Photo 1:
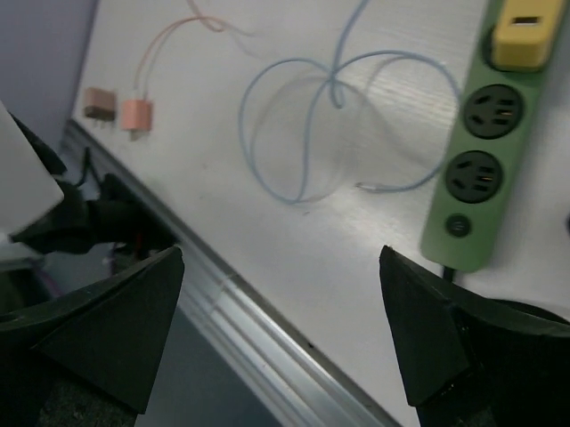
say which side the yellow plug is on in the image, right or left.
Right.
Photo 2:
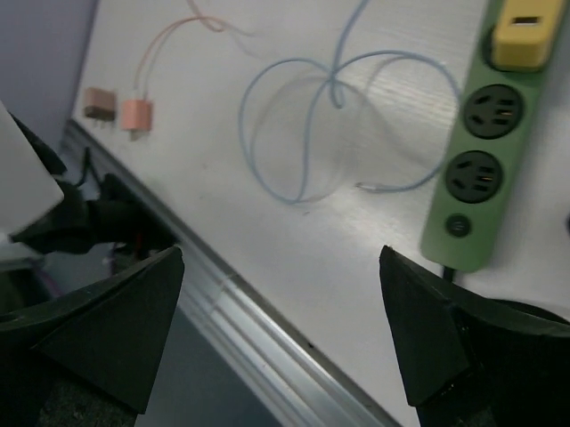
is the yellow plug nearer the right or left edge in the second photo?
Right.
